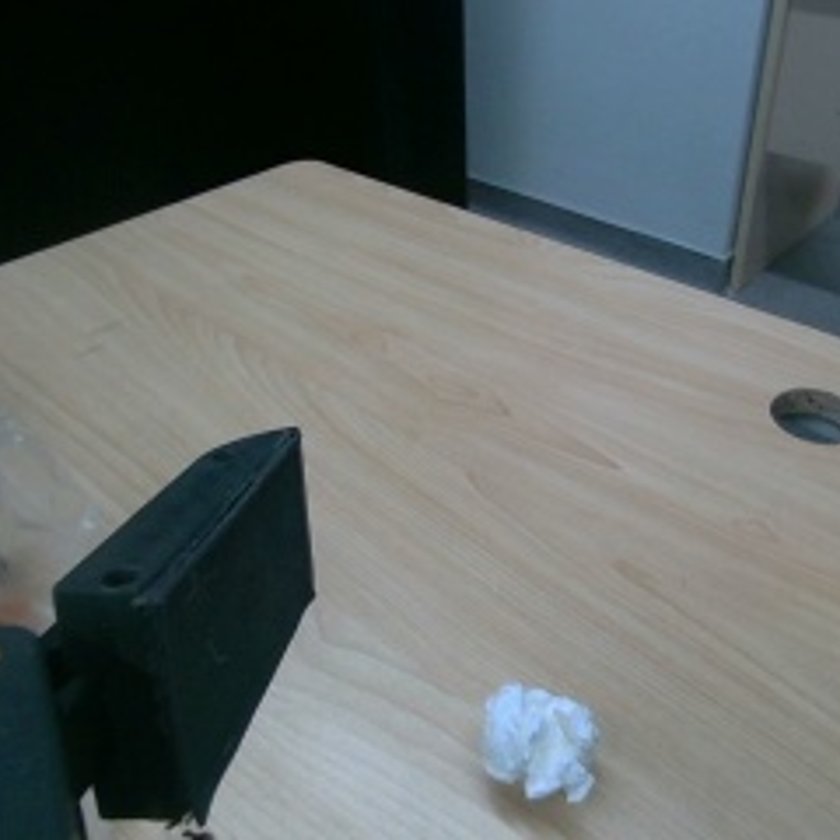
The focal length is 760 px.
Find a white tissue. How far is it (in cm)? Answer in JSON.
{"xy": [537, 726], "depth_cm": 24.8}
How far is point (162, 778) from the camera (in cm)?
6.5
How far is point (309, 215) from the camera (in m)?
0.625
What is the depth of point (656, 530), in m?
0.352
